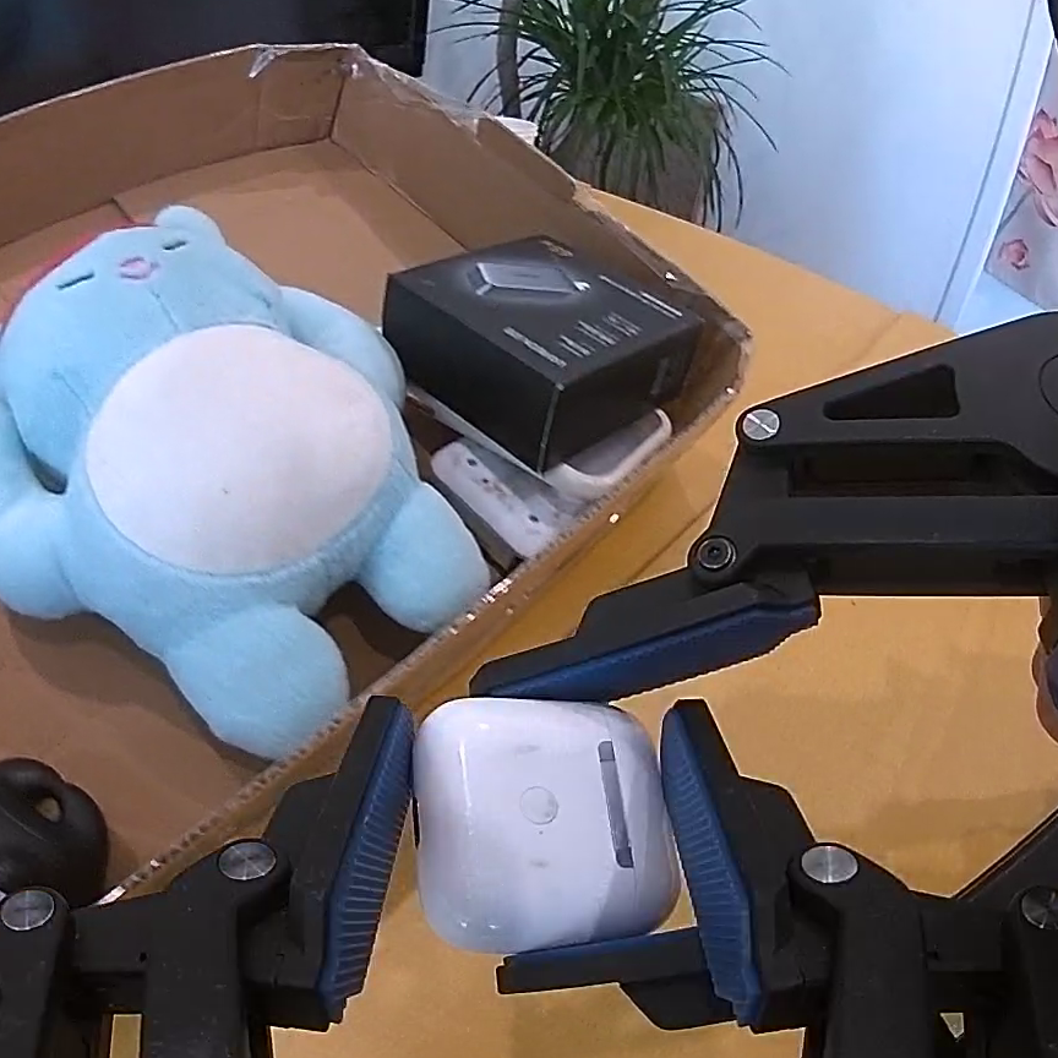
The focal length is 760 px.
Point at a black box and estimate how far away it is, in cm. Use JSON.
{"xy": [546, 349], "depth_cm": 27.3}
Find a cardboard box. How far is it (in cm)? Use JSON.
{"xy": [309, 167], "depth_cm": 44.3}
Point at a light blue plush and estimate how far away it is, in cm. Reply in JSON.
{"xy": [240, 643], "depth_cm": 20.2}
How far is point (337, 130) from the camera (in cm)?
46.5
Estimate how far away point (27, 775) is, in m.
0.18
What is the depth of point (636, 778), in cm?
11.4
